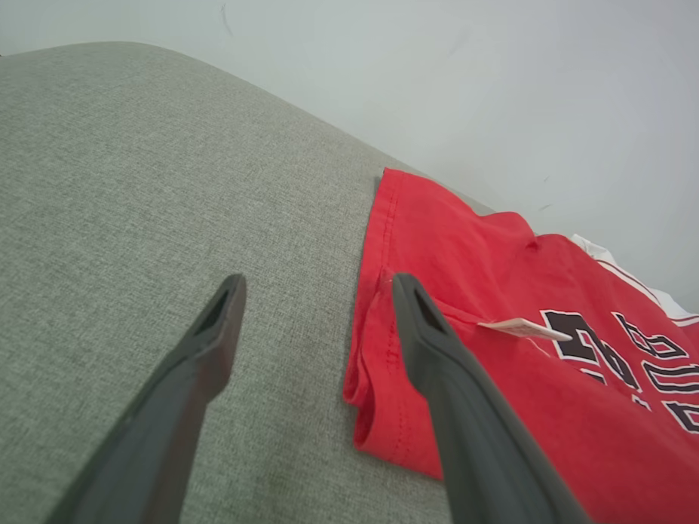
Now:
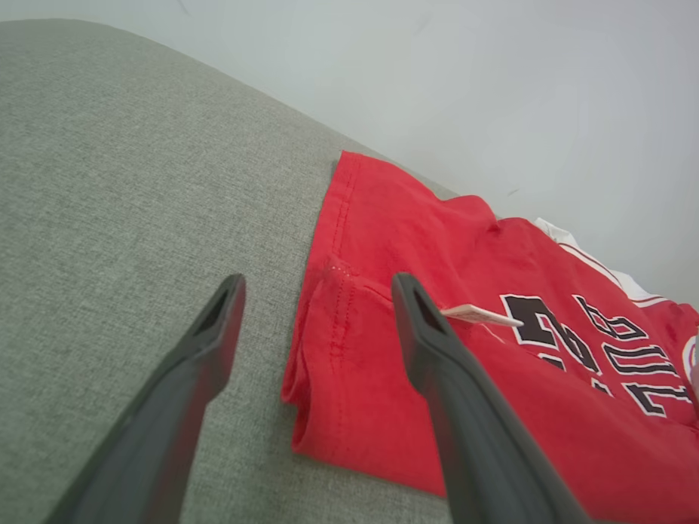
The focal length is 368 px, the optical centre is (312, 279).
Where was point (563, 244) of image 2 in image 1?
[601, 261]
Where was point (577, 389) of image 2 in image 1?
[618, 403]
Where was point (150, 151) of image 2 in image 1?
[214, 168]
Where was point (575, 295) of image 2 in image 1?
[615, 313]
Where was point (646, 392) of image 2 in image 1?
[687, 411]
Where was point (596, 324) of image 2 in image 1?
[636, 342]
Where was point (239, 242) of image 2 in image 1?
[297, 255]
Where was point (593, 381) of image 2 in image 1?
[634, 398]
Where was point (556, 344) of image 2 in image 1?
[596, 360]
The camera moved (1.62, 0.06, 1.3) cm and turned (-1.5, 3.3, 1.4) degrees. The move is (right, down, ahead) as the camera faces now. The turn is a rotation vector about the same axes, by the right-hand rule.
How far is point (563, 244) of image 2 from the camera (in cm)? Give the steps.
Match in image 1: (601, 261)
Lens distortion: too large to triangulate
Estimated depth: about 33.5 cm
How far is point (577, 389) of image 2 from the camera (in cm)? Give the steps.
Match in image 1: (618, 403)
Lens distortion: too large to triangulate
Estimated depth: about 16.6 cm
